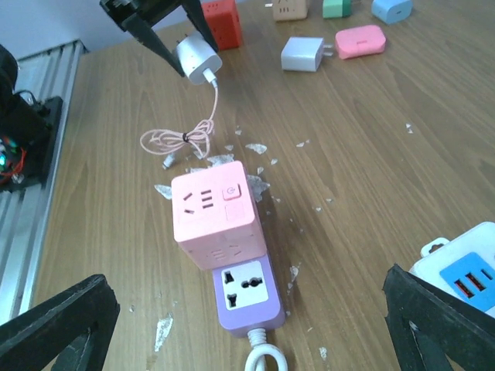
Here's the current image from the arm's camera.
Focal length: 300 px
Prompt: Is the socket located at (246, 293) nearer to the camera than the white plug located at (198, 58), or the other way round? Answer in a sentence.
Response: The socket is nearer.

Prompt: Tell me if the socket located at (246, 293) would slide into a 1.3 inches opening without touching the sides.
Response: No

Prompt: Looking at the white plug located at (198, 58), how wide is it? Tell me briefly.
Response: Approximately 1.6 inches.

